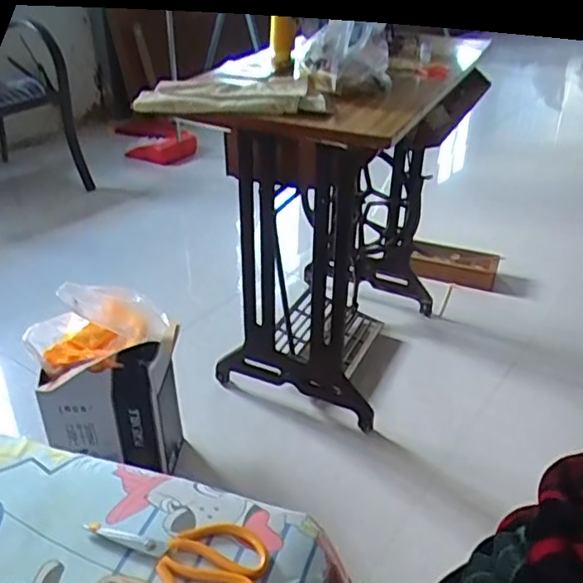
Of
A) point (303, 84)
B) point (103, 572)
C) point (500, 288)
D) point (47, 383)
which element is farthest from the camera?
point (500, 288)

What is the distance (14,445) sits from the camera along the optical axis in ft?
2.547

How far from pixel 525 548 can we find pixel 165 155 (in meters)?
2.718

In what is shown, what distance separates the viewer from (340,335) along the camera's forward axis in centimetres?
140.0

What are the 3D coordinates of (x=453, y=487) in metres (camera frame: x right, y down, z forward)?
(0.326, 0.394, 1.252)

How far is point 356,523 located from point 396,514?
8.1cm

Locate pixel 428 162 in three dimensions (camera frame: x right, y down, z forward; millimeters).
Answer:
(323, -306, 1475)

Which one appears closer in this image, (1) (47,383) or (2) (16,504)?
(2) (16,504)

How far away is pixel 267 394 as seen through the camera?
1453mm

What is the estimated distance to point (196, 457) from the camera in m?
1.343

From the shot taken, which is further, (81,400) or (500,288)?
(500,288)

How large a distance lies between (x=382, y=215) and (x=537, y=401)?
23.58 inches

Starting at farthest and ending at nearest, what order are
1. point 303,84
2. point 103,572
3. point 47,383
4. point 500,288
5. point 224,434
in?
point 500,288 > point 224,434 > point 47,383 > point 303,84 > point 103,572

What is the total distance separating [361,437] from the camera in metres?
1.362

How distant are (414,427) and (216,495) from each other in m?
0.823

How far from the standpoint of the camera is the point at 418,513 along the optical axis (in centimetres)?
122.0

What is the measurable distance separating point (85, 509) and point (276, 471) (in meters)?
0.679

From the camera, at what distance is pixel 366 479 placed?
50.16 inches

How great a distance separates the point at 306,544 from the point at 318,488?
604 mm

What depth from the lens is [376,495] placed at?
1252 mm

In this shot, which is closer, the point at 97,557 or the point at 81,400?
the point at 97,557

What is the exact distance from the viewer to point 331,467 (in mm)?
1301

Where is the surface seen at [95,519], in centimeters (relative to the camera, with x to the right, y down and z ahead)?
(-21.5, 25.1, 68.5)
